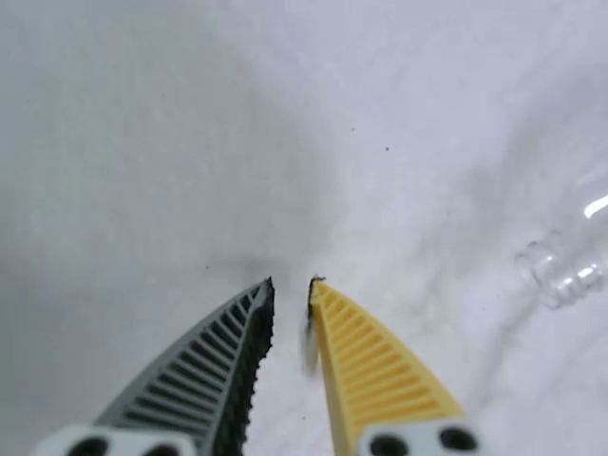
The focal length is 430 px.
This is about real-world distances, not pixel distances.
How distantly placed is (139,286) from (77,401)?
0.138ft

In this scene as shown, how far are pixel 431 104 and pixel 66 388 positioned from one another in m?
0.148

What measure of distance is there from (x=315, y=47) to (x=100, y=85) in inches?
2.67

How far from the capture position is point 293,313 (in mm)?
140

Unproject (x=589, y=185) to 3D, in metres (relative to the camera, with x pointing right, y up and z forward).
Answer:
(0.093, 0.014, 0.141)

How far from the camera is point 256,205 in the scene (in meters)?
0.137

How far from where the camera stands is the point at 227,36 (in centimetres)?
13.4

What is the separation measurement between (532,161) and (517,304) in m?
0.047

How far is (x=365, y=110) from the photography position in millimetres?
137

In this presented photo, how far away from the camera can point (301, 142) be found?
137mm

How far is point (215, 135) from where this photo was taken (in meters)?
0.135

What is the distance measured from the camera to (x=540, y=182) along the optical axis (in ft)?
0.460

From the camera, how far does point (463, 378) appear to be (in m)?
0.143

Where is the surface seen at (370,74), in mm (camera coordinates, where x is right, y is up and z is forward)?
(21, 49, 137)

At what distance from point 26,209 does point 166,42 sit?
68 millimetres

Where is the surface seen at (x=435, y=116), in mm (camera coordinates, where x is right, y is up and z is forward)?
(42, 36, 138)

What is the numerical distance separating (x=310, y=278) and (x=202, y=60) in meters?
0.077

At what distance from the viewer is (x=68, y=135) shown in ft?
0.437
